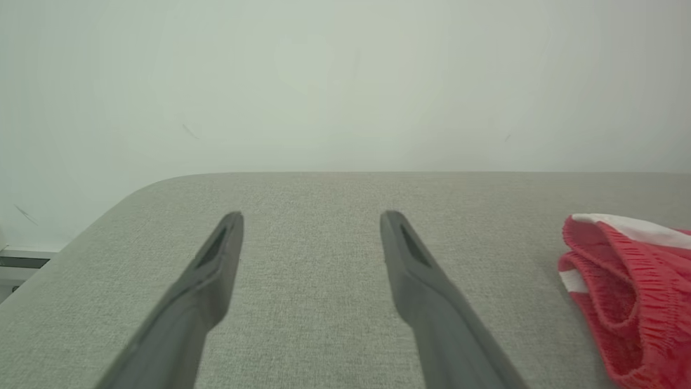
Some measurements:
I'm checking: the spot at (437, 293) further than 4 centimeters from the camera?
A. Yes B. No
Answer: A
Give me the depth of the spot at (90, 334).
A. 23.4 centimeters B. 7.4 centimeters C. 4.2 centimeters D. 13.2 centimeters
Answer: A
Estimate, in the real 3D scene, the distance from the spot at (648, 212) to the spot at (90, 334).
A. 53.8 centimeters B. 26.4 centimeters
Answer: A
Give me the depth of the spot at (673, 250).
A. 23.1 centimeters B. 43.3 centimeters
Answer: A
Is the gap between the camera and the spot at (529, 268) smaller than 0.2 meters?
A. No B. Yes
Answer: A
